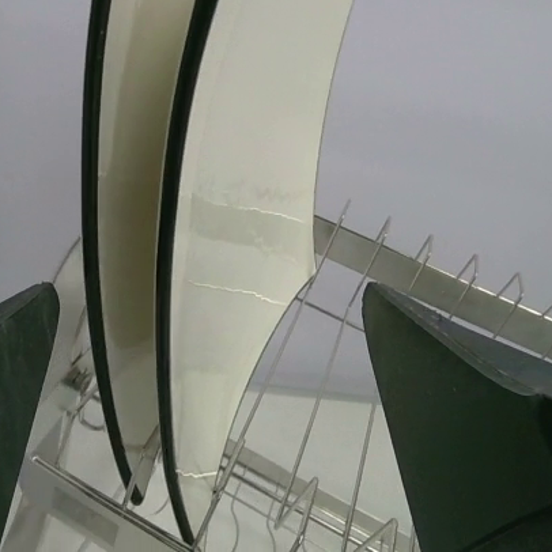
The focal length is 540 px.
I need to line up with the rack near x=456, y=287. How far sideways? Right by 16.8 centimeters.
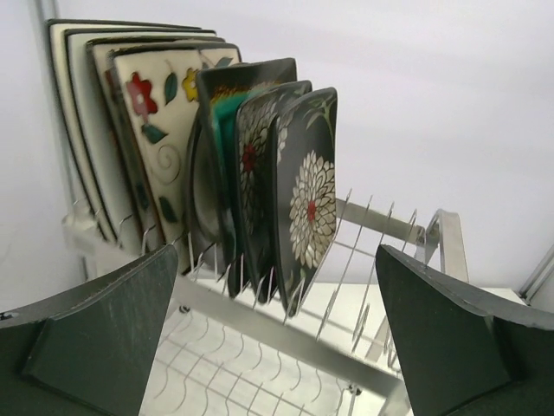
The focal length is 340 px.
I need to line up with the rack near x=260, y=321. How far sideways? Left by 1.3 centimeters.
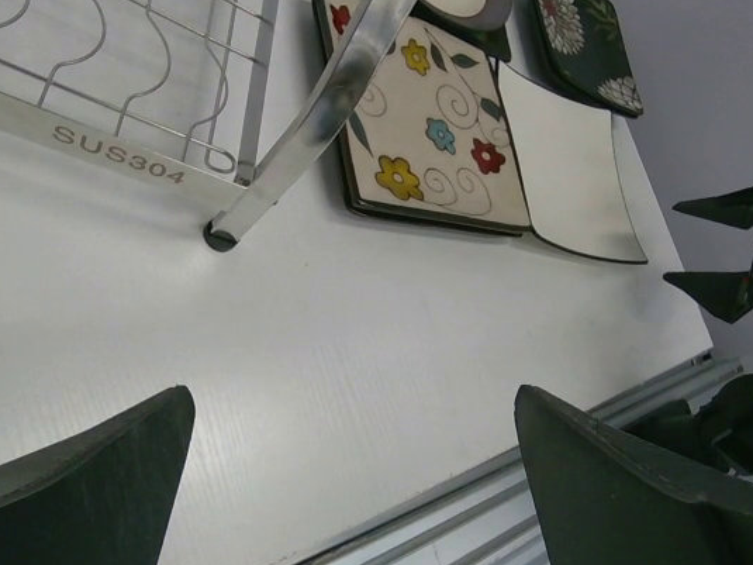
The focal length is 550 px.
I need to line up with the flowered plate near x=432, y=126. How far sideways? Right by 6.9 centimeters.
